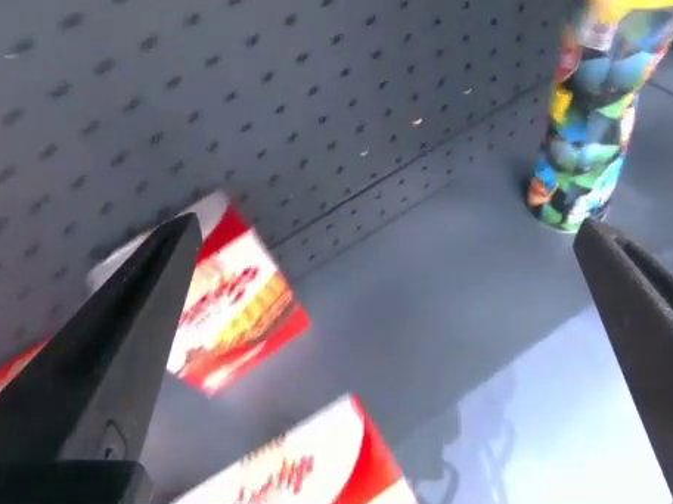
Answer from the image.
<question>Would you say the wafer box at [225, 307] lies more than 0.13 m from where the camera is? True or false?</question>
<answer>true</answer>
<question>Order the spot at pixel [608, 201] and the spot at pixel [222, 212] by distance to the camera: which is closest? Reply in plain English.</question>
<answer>The spot at pixel [222, 212], it seems.</answer>
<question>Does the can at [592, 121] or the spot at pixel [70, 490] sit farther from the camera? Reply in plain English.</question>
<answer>The farther one is the can at [592, 121].</answer>
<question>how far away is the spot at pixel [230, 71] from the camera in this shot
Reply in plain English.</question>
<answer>0.285 m, roughly.</answer>
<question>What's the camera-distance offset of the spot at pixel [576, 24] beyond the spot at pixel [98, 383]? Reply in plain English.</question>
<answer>The spot at pixel [576, 24] is farther by 0.198 m.</answer>
